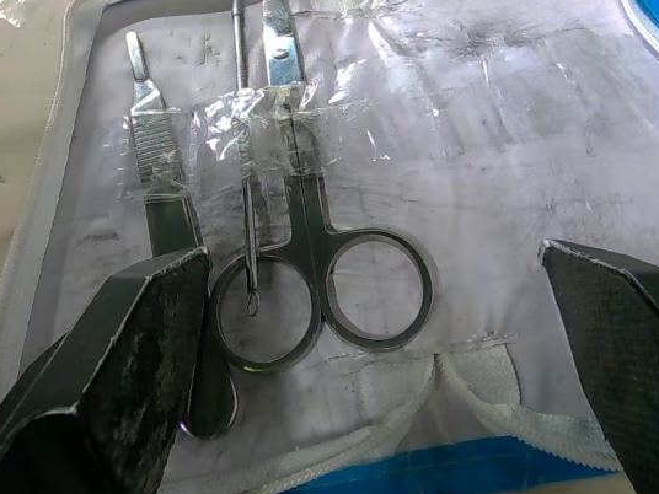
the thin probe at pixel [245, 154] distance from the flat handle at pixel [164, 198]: 2 centimeters
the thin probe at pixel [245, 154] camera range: 12 centimeters
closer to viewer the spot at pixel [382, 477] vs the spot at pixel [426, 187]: the spot at pixel [382, 477]
